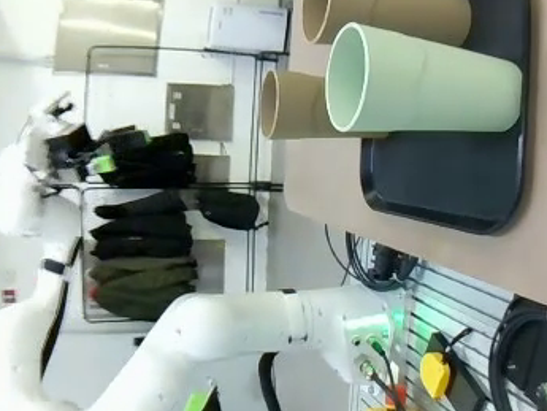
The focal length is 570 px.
Question: How much is the distance from the point at <270, 335> to the point at <40, 46>? Answer in m. Format: JSON
Answer: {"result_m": 3.77}

Question: How far does the point at <476, 13> lie from the point of view of this shot? Answer in m. Format: JSON
Answer: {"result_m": 0.53}

Question: What's the depth of the point at <80, 308> in this frame? Answer in m. Format: JSON
Answer: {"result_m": 4.15}

Question: Which one is closer up, the point at <40, 46> or the point at <270, 335>? Format: JSON
Answer: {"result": "point at <270, 335>"}

Question: Guess how far the point at <160, 126> is from the lens. Answer in m. Format: JSON
Answer: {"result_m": 4.22}

Question: Depth of the point at <95, 270> from the viewer? Answer in m. Format: JSON
Answer: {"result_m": 4.02}

Question: Compute the depth of the point at <35, 259> in camera coordinates. Answer in m. Format: JSON
Answer: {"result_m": 4.08}

